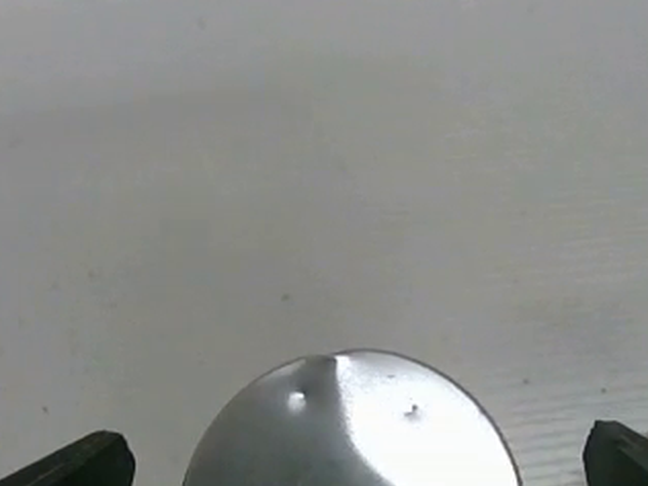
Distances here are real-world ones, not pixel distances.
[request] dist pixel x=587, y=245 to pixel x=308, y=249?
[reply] I get 10.6 cm.
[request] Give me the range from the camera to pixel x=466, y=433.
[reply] 12.8 cm, roughly.
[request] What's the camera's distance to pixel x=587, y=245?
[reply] I'd estimate 30.0 cm.
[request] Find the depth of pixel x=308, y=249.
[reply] Depth: 31.1 cm.
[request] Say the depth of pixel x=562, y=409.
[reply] Depth: 27.5 cm.
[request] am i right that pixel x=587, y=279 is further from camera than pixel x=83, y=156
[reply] no
